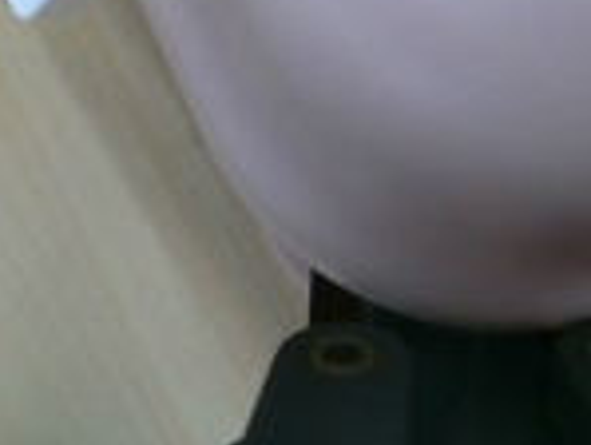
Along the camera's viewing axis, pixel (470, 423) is 9 centimetres out.
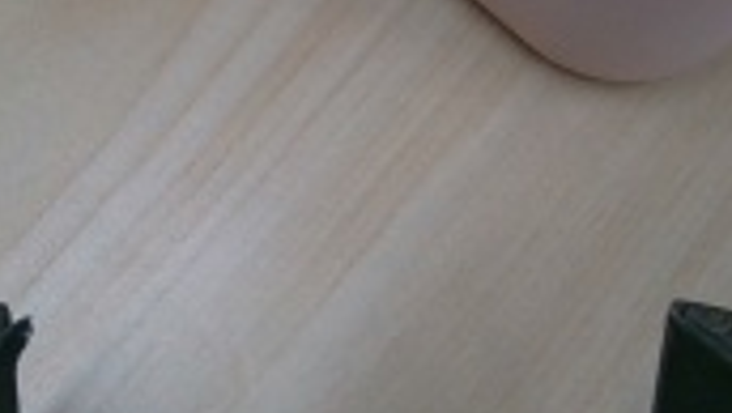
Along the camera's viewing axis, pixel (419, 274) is 13 centimetres out.
